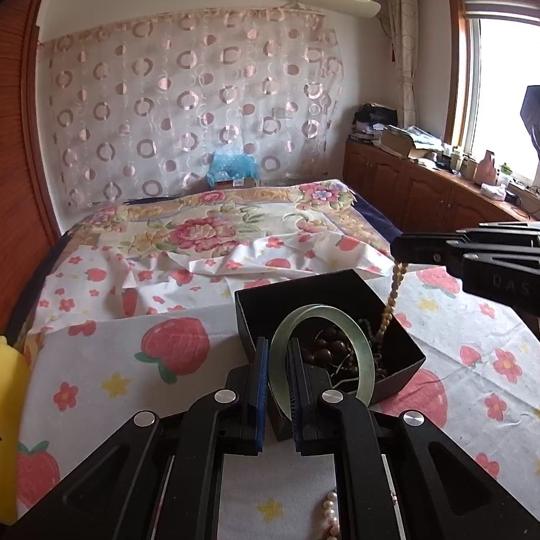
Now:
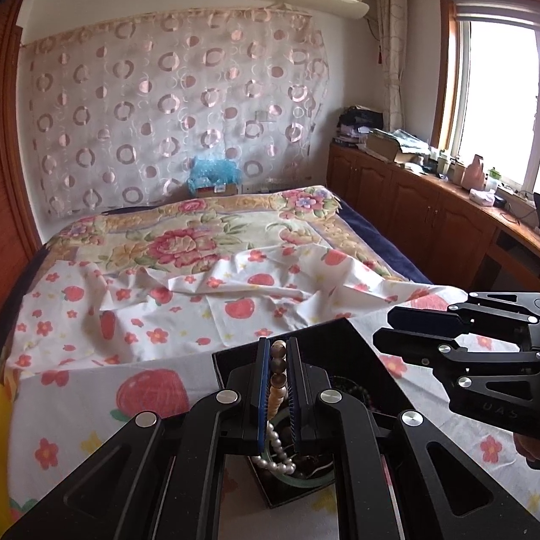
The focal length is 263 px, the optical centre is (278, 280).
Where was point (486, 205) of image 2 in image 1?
[497, 200]
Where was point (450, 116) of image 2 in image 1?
[462, 113]
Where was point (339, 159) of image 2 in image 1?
[354, 155]
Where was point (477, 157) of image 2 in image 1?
[488, 153]
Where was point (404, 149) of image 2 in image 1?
[418, 145]
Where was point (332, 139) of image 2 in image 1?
[348, 136]
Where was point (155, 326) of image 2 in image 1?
[176, 303]
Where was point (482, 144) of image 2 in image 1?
[494, 140]
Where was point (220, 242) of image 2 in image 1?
[239, 230]
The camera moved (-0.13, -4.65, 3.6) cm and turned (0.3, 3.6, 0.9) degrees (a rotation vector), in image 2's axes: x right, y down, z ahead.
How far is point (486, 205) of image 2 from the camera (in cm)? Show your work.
Match in image 1: (497, 200)
Lens distortion: too large to triangulate
Estimated depth: about 100.3 cm
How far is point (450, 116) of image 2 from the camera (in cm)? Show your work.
Match in image 1: (462, 113)
Lens distortion: too large to triangulate
Estimated depth: about 131.4 cm
